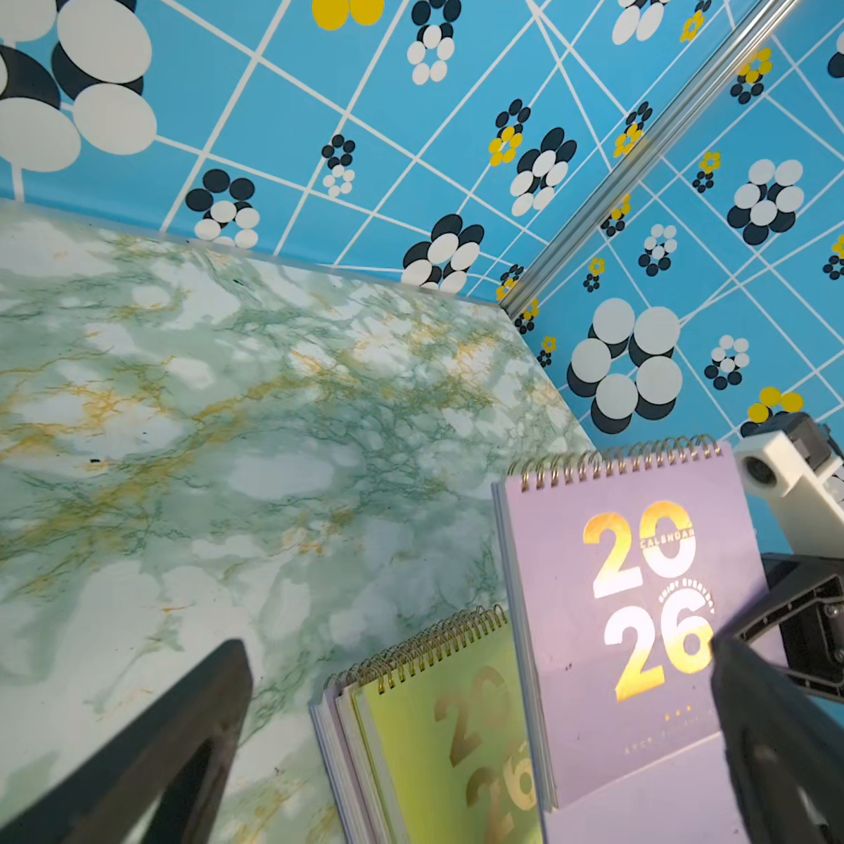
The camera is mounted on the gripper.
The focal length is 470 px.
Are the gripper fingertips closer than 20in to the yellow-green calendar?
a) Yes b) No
a
